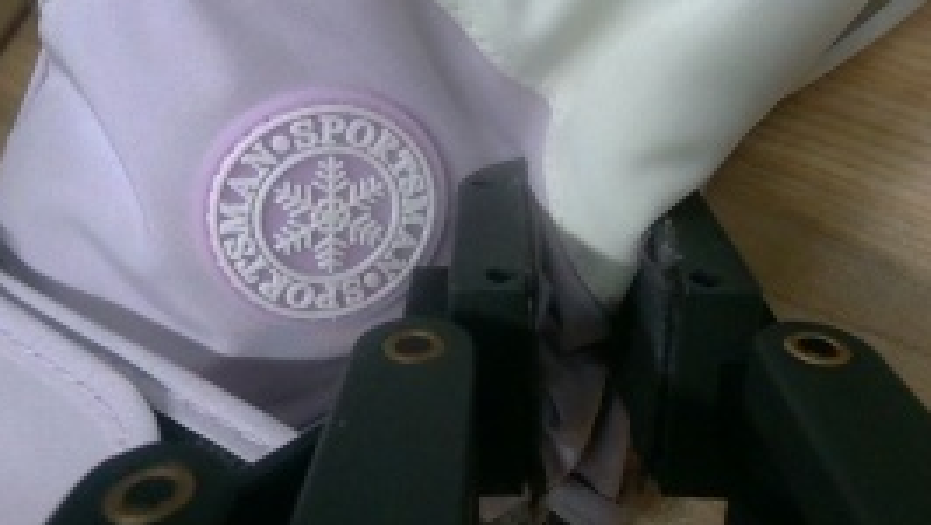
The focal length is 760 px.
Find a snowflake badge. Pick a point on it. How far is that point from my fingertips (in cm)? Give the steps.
Where the fingertips would meet: pixel (556, 239), depth ≈ 11.2 cm
Snowflake badge: pixel (323, 197), depth ≈ 9.0 cm
Forward = object depth - fingertip depth = 9.0 - 11.2 = -2.2 cm
Right of the fingertips ≈ -2.9 cm
Down from the fingertips ≈ -0.6 cm
Straight-line distance = √(forward² + right² + down²) = √((-2.2)² + (-2.9)² + (-0.6)²) = 3.7 cm
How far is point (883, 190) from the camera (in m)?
0.115
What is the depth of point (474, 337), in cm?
7.5
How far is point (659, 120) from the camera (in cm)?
8.9
